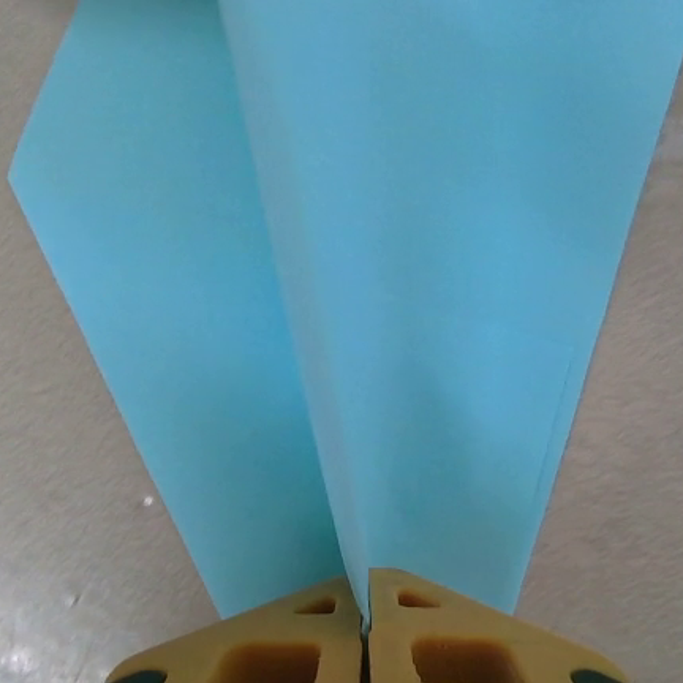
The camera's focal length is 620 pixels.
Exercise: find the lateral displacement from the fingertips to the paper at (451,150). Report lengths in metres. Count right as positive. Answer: +0.013
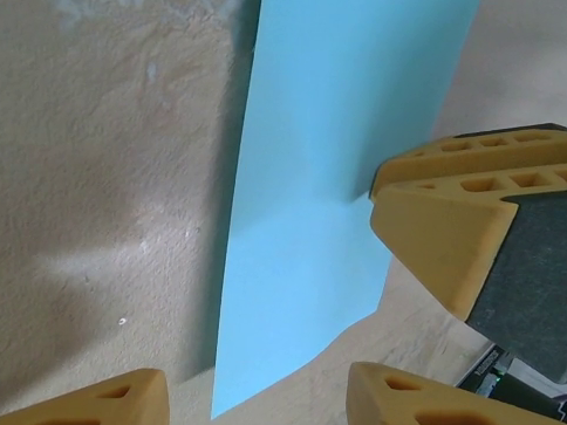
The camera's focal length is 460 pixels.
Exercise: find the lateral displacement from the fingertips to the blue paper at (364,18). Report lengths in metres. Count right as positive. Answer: +0.029
